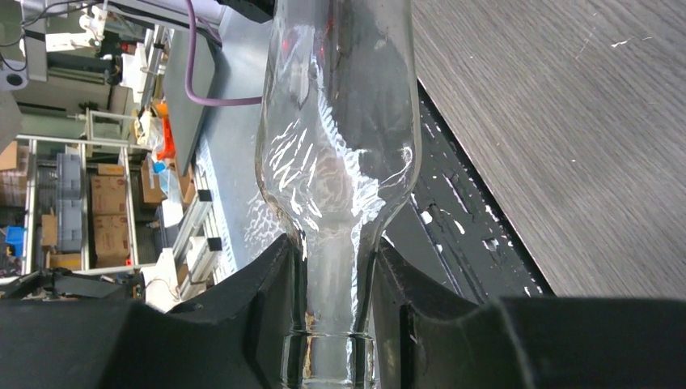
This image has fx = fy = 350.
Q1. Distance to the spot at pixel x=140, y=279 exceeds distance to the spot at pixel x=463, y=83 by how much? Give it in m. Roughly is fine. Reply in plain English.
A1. The difference in camera distance, the spot at pixel x=140, y=279 minus the spot at pixel x=463, y=83, is 0.56 metres.

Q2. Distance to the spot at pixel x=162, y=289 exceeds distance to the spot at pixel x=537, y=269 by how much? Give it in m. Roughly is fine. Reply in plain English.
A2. The difference in camera distance, the spot at pixel x=162, y=289 minus the spot at pixel x=537, y=269, is 0.60 metres.

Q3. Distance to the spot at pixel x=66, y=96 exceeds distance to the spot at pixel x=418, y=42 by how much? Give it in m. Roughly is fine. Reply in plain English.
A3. The difference in camera distance, the spot at pixel x=66, y=96 minus the spot at pixel x=418, y=42, is 4.12 metres.

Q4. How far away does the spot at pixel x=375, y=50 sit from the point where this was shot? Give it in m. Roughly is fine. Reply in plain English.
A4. In camera coordinates, the spot at pixel x=375, y=50 has a depth of 0.13 metres.

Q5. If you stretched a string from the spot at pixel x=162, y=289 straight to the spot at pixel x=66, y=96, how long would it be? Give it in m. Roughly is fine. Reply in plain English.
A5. Straight-line distance, the spot at pixel x=162, y=289 to the spot at pixel x=66, y=96: 4.97 metres.

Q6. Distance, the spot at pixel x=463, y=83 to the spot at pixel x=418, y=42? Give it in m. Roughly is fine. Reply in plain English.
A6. The real-world distance between the spot at pixel x=463, y=83 and the spot at pixel x=418, y=42 is approximately 0.07 metres.

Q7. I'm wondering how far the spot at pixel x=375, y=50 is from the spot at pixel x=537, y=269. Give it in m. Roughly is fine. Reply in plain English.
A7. The actual distance between the spot at pixel x=537, y=269 and the spot at pixel x=375, y=50 is close to 0.20 metres.

